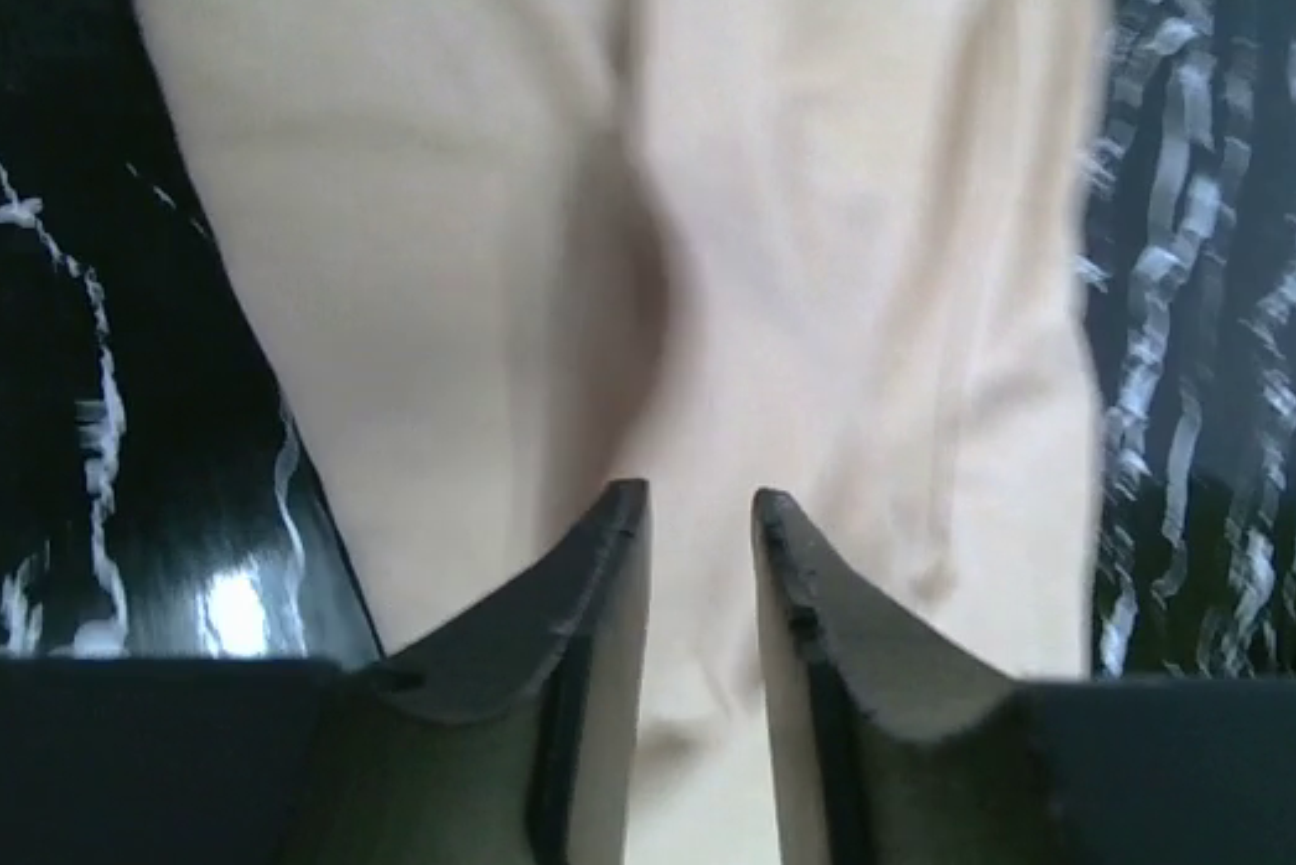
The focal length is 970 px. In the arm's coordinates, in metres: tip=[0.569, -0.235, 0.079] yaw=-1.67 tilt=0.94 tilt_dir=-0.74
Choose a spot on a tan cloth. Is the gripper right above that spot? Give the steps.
Tan cloth: at (635, 130)
Spot straight below the gripper: (548, 450)
Error right in the image: about 0.018 m
Error up in the image: about 0.061 m
Image right, in the arm's axes = (cos(yaw), sin(yaw)) = (cos(-1.67), sin(-1.67)) = (-0.099, -0.995)
Image up, in the arm's axes = (-sin(yaw), cos(yaw)) = (0.995, -0.099)
Move = error right * image right + error up * image up = 0.018 * (-0.099, -0.995) + 0.061 * (0.995, -0.099) = (0.059, -0.024) m
Goal = tip + move = (0.569, -0.235) + (0.059, -0.024) = (0.628, -0.259) m
Distance to move = sqrt(0.059^2 + (-0.024)^2) = 0.064 m
Lined up (within 0.02 m)? 0.064 >= 0.02, so no
